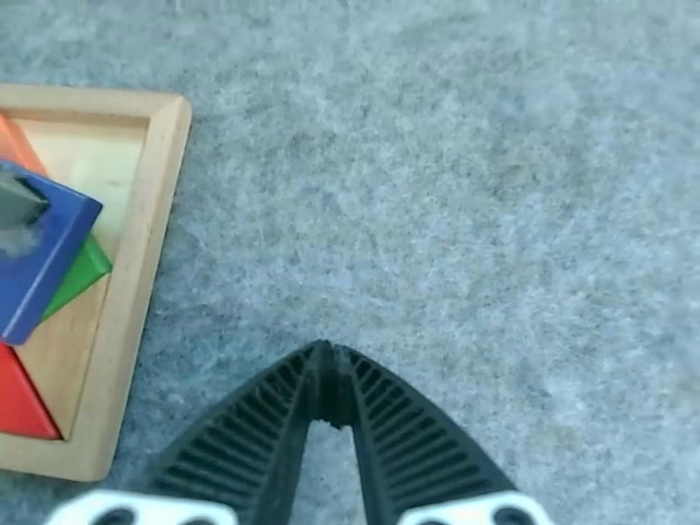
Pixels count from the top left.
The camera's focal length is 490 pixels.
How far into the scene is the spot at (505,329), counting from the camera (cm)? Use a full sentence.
In camera coordinates, the spot at (505,329) has a depth of 14.5 centimeters.
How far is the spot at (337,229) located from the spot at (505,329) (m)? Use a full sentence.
Between the spot at (337,229) and the spot at (505,329), the distance is 0.060 meters.
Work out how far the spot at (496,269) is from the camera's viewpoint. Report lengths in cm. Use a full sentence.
From the lens, the spot at (496,269) is about 15.0 centimeters away.
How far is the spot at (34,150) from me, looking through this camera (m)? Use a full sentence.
The distance between the lens and the spot at (34,150) is 0.169 meters.
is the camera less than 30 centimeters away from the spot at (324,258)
Yes
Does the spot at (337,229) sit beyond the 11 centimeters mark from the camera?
Yes
